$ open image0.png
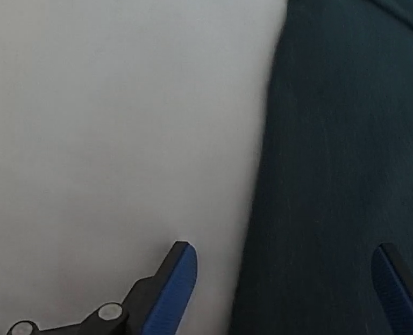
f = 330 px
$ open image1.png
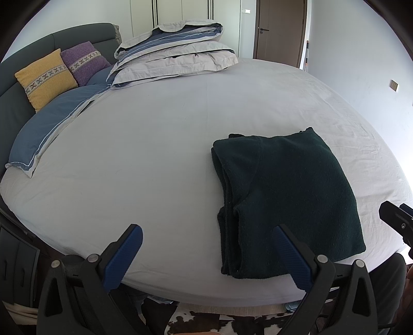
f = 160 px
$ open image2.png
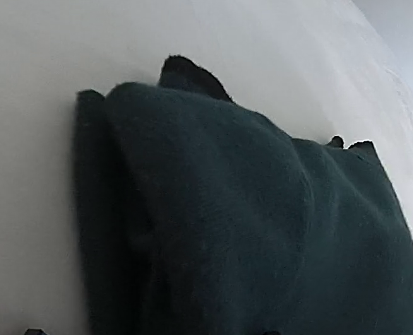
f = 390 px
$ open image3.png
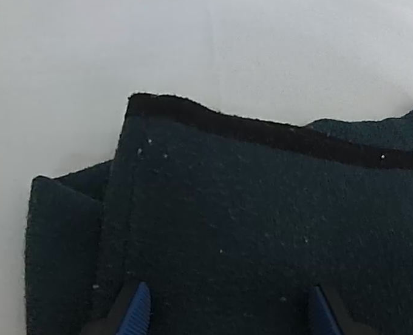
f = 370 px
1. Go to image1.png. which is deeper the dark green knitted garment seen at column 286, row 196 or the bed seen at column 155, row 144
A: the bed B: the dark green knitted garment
A: the bed
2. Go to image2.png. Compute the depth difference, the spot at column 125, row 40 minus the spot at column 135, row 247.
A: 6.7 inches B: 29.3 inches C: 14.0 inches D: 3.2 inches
D: 3.2 inches
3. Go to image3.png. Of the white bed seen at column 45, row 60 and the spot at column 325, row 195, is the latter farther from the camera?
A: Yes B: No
B: No
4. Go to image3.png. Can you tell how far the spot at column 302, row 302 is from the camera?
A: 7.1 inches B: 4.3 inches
B: 4.3 inches
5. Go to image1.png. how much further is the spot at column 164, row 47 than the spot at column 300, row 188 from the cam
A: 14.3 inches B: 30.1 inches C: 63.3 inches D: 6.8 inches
A: 14.3 inches
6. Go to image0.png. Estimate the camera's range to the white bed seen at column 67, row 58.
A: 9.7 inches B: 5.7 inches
B: 5.7 inches
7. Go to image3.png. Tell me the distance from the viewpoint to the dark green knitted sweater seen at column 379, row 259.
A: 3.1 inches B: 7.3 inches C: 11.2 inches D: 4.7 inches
D: 4.7 inches
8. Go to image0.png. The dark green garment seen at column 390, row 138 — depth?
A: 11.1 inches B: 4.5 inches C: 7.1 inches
C: 7.1 inches
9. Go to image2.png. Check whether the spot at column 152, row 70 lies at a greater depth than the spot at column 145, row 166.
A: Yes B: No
A: Yes
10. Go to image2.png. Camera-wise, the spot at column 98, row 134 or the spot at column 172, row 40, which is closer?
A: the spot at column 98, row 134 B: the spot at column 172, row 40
A: the spot at column 98, row 134
